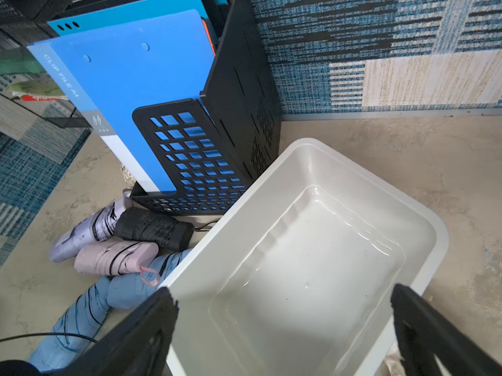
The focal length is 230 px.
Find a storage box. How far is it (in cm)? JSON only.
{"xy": [264, 209], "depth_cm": 34.5}
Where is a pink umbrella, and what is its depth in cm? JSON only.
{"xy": [115, 259], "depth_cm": 40.9}
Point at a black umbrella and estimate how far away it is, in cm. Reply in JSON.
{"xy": [152, 228], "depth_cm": 45.3}
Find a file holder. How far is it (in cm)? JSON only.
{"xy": [193, 160], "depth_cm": 30.9}
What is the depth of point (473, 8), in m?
0.352
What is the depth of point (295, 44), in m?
0.446
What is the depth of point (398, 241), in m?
0.338
